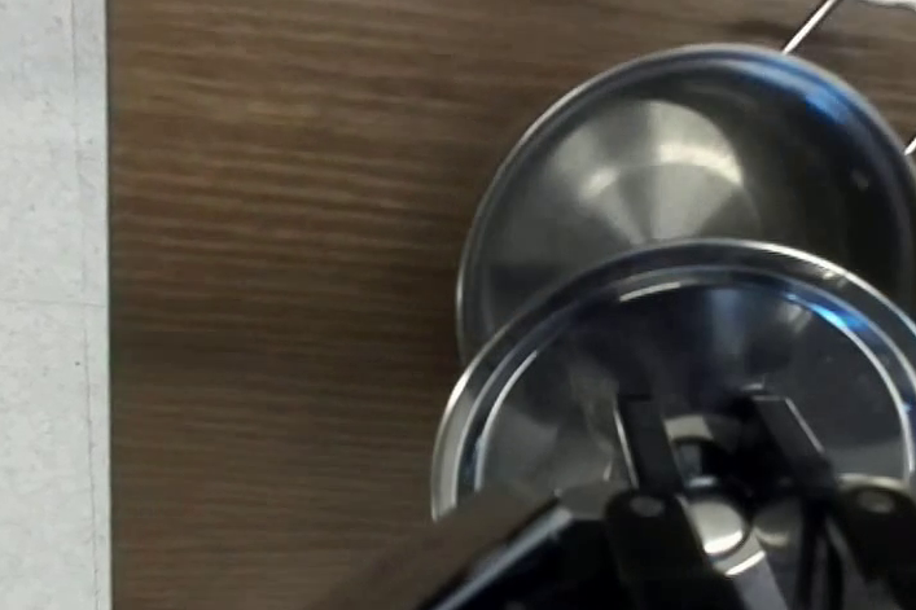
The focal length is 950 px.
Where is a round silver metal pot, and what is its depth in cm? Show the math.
Pixel: (715, 140)
Endpoints: (490, 186), (914, 149)
Size in pixels = √((914 - 490)² + (186 - 149)²) = 426 px
True size ≈ 9.0 cm
Distance from the camera = focal length × true size / size in pixels = 950 × 9.0 / 426 = 20.1 cm
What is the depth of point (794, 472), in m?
0.142
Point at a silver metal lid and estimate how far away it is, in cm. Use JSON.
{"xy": [697, 321], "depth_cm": 16.8}
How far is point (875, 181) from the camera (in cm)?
20.3
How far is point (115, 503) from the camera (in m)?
0.217
